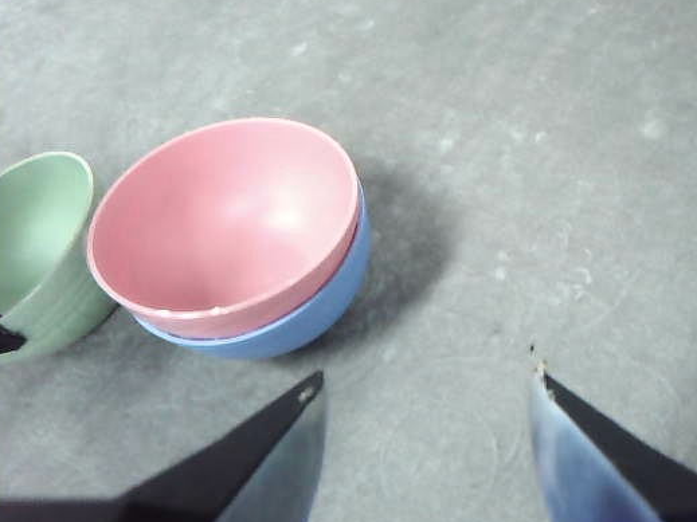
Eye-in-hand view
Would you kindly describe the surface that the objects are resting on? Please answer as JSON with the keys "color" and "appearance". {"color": "gray", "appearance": "flat with pale marks and scuffs"}
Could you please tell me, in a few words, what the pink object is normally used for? Holding or serving food
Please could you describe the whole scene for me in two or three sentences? A pink bowl is nested inside a blue bowl, and a green bowl sits to their left, partly cut off by the edge of the photo. They rest on a gray, slightly marked surface. The two fingers of a gripper reach in from the bottom of the view.
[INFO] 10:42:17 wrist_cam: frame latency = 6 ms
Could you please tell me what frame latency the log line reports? The log line reports a frame latency of 6 ms.
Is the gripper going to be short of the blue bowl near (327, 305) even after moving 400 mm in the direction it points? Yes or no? No.
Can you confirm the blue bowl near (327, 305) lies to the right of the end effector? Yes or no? No.
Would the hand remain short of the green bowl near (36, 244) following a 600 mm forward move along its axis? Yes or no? No.
